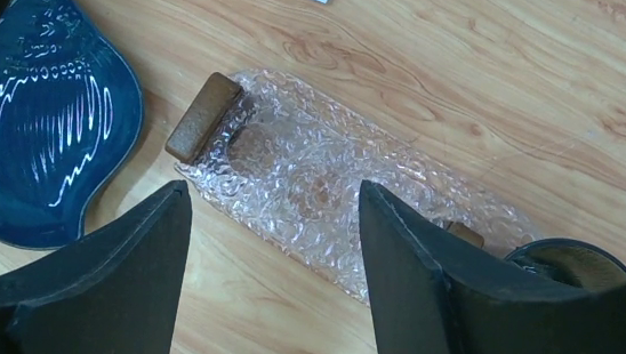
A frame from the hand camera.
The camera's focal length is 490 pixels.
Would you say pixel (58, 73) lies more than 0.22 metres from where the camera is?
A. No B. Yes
B.
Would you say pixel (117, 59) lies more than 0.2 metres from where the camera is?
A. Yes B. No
A.
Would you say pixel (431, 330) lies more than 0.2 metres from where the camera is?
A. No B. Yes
A.
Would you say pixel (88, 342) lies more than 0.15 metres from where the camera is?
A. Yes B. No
B.
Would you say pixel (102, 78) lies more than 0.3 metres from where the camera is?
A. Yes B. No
A.
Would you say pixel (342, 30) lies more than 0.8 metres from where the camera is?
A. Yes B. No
B.
